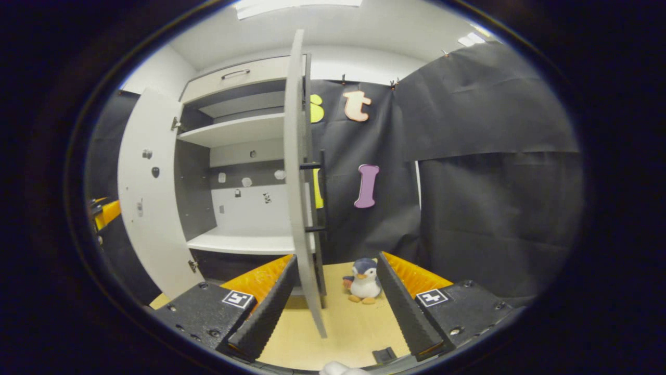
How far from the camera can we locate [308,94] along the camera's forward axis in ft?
1.35

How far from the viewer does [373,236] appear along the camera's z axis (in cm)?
107.4

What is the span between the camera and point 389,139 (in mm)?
1020

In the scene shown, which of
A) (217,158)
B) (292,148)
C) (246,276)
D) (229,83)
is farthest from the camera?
(217,158)

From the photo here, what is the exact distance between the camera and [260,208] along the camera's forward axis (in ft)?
2.33

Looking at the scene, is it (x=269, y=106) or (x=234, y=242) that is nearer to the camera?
(x=234, y=242)

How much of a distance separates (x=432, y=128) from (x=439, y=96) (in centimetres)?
22.3

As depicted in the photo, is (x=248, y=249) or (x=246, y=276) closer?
(x=246, y=276)

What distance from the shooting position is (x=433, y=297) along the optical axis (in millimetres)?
60

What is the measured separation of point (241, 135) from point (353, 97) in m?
0.79

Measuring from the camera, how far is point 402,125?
990mm

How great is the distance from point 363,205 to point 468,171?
0.66m

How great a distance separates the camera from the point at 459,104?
507 mm

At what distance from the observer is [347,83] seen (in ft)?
3.12

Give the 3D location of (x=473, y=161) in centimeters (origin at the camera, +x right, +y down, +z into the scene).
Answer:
(65.0, -15.9, 55.6)

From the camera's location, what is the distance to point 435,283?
7.9cm

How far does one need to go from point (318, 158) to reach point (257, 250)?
2.232ft

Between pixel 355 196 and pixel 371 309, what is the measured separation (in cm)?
72.1

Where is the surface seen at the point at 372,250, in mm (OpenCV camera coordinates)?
(275, 466, 1080)

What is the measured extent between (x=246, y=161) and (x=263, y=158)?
8.2 cm

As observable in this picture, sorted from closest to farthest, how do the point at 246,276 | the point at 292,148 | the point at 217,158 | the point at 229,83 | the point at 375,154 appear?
the point at 246,276, the point at 292,148, the point at 229,83, the point at 217,158, the point at 375,154

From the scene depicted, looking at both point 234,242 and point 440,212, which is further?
point 440,212

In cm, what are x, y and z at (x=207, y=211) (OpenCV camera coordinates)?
(-58.1, 10.3, 60.2)
